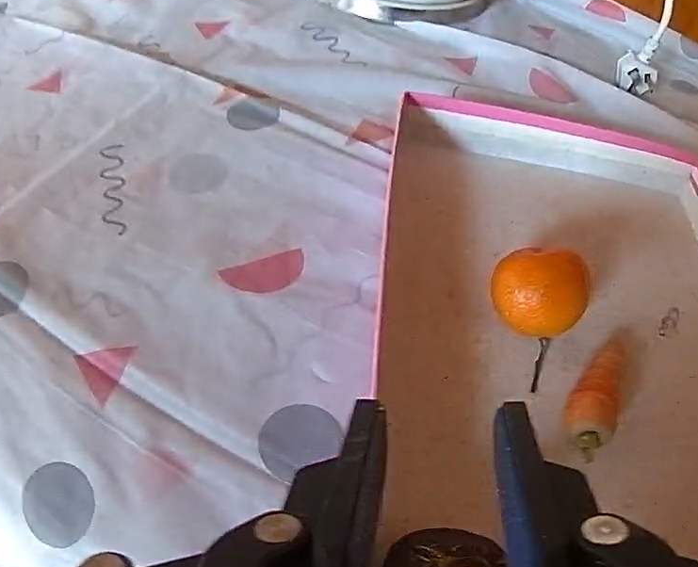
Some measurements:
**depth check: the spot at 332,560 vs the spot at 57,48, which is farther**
The spot at 57,48.

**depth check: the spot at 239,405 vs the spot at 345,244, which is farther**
The spot at 345,244.

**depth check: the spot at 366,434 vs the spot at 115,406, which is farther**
The spot at 115,406.

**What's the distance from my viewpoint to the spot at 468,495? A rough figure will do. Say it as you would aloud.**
Nineteen centimetres.

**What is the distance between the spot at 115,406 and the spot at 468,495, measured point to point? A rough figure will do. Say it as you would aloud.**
Thirteen centimetres.

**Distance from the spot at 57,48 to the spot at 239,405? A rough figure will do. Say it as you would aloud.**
Thirty-one centimetres.

